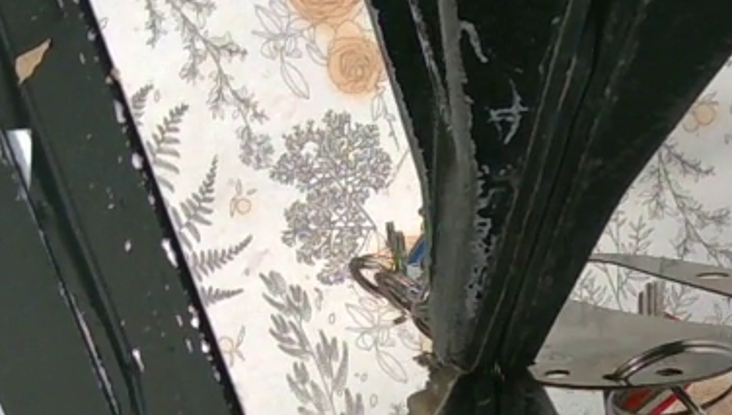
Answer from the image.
Input: Compare the depth of the spot at pixel x=460, y=147 and the spot at pixel x=156, y=88; which is closer to the camera?
A: the spot at pixel x=156, y=88 B: the spot at pixel x=460, y=147
Output: B: the spot at pixel x=460, y=147
Input: Which has the lower depth value, the spot at pixel x=61, y=86 or the spot at pixel x=474, y=172?
A: the spot at pixel x=61, y=86 B: the spot at pixel x=474, y=172
Output: B: the spot at pixel x=474, y=172
Input: What's the range from the camera to the spot at pixel x=403, y=246?
A: 59.4 centimetres B: 42.1 centimetres
Output: B: 42.1 centimetres
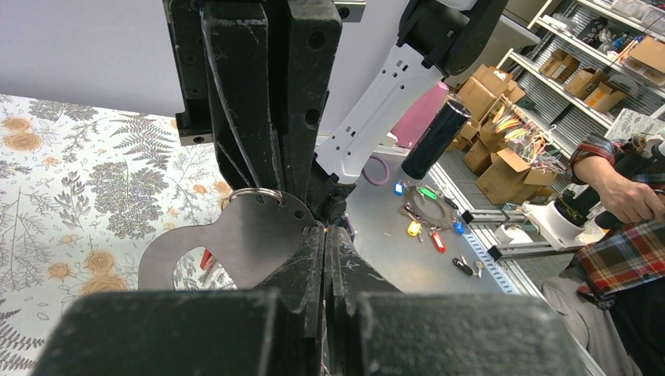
Input: Compare the depth of the spot at pixel x=164, y=142 and the spot at pixel x=496, y=110; which is closer to the camera?
A: the spot at pixel x=496, y=110 B: the spot at pixel x=164, y=142
Output: B: the spot at pixel x=164, y=142
Input: Which has the lower depth value, the spot at pixel x=568, y=72 or the spot at pixel x=165, y=130?
A: the spot at pixel x=568, y=72 B: the spot at pixel x=165, y=130
Output: B: the spot at pixel x=165, y=130
Input: What's the range from the camera to the spot at pixel x=606, y=45?
A: 192.5 centimetres B: 318.2 centimetres
Output: B: 318.2 centimetres
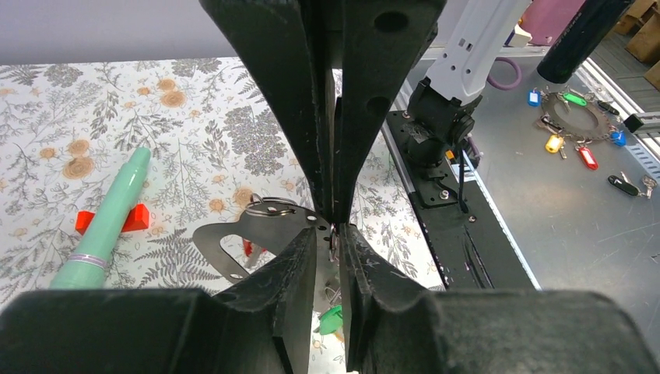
Input: Compare the depth of the spot at pixel x=301, y=70 and the spot at pixel x=89, y=150; which is closer to the camera?
A: the spot at pixel x=89, y=150 B: the spot at pixel x=301, y=70
Output: B: the spot at pixel x=301, y=70
Input: Which has the lower depth value, the spot at pixel x=61, y=277 or the spot at pixel x=619, y=220?
A: the spot at pixel x=619, y=220 B: the spot at pixel x=61, y=277
Output: B: the spot at pixel x=61, y=277
Input: What's the range from the camera to the spot at pixel x=616, y=259?
A: 23.2 centimetres B: 49.0 centimetres
Output: B: 49.0 centimetres
